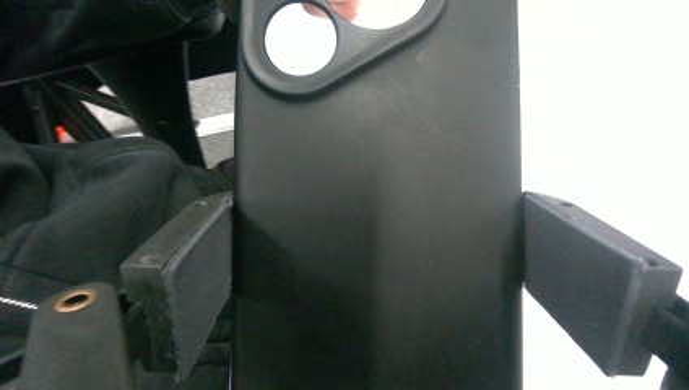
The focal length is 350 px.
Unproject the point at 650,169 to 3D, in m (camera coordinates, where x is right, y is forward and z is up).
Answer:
(0.199, 0.227, 0.016)

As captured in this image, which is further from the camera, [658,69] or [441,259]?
[658,69]

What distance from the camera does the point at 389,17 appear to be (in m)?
0.09

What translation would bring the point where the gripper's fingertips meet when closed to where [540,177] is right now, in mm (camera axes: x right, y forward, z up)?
(122, 123, 18)

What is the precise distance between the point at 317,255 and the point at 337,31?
54 mm

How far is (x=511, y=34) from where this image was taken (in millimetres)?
87

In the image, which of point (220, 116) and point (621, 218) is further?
point (220, 116)

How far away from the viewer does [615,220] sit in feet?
0.69

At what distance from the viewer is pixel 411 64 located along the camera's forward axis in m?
0.09

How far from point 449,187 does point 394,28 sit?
41 mm

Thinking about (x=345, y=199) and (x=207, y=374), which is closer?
(x=345, y=199)

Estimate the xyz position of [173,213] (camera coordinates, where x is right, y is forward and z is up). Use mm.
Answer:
(-125, 259, -14)

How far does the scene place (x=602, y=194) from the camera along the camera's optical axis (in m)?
0.22

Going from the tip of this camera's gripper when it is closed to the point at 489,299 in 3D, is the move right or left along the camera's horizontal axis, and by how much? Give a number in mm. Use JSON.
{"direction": "right", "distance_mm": 25}

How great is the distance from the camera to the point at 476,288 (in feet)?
0.27

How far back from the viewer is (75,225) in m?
0.20

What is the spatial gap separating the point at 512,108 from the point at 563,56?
28.3 centimetres

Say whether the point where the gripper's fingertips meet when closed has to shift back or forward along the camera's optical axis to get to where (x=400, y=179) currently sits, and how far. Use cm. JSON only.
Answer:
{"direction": "back", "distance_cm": 3.1}

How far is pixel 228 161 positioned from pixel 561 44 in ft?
1.13

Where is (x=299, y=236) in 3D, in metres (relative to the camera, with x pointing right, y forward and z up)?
(-0.010, 0.083, -0.010)

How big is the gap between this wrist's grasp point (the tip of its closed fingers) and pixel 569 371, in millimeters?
137

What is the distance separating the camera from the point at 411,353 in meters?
0.08

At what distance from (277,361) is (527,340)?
148 mm

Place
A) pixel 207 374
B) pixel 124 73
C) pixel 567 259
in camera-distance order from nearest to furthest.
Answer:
pixel 567 259, pixel 207 374, pixel 124 73

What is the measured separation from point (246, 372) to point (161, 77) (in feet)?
1.23

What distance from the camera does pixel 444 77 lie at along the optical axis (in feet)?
0.28

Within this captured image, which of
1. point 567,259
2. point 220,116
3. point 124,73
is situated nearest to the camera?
point 567,259
